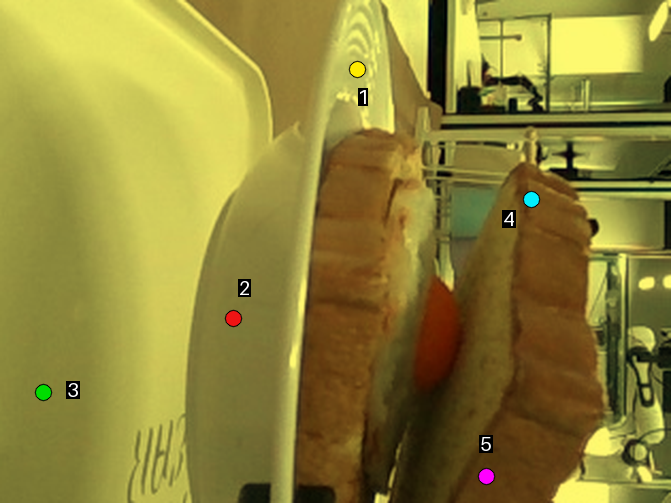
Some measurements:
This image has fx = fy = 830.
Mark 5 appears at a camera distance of 6.0 in.
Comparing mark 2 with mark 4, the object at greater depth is mark 4.
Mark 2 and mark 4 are 3.0 in apart.
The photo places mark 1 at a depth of 8.1 in.
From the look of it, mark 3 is 10.5 in from the camera.
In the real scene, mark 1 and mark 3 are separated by 5.8 in, point to point.
